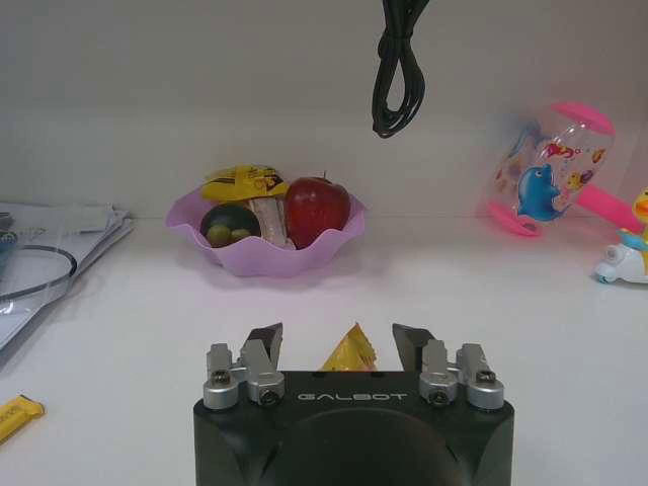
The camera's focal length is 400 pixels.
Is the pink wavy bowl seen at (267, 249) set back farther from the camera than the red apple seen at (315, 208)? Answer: Nope
